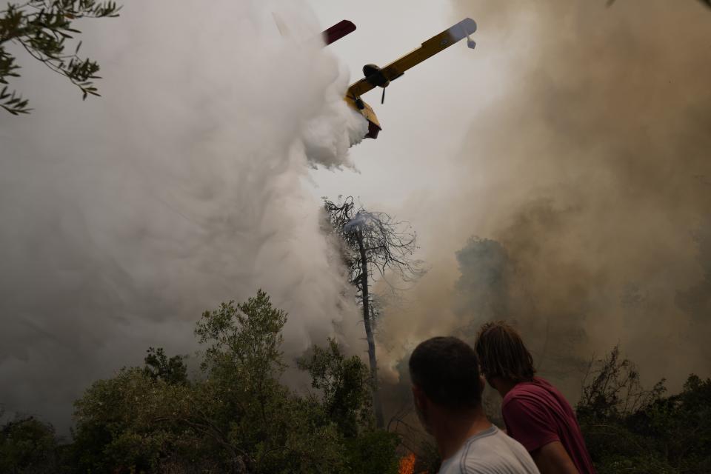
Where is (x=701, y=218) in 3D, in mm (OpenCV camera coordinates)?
(16662, -909, 23547)

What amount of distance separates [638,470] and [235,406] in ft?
30.6

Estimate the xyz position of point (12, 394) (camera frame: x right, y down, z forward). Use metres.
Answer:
(-15.44, 7.08, 22.02)

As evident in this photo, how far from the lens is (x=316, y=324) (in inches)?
845

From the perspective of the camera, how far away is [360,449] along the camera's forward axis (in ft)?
50.7

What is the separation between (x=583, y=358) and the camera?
2381cm

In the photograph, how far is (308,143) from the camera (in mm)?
19781

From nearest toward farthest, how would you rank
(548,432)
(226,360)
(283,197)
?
1. (548,432)
2. (226,360)
3. (283,197)

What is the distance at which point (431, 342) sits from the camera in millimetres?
1997

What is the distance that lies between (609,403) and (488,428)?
19113 millimetres

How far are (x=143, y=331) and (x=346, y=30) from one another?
14.4 metres

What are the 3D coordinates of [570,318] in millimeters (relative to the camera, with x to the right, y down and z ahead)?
(10979, 4176, 24969)

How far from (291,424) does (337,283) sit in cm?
1221

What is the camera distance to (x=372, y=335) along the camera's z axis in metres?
24.1

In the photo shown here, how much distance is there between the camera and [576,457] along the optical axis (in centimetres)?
248

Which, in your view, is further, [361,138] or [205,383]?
[361,138]

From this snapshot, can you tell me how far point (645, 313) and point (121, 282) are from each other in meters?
23.8

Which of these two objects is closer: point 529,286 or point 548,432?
point 548,432

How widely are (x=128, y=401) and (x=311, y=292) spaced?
32.0 ft

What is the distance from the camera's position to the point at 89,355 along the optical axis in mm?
20578

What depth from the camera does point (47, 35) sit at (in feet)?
10.3

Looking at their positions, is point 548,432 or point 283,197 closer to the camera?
point 548,432

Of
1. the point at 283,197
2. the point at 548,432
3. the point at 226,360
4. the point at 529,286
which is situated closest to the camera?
the point at 548,432
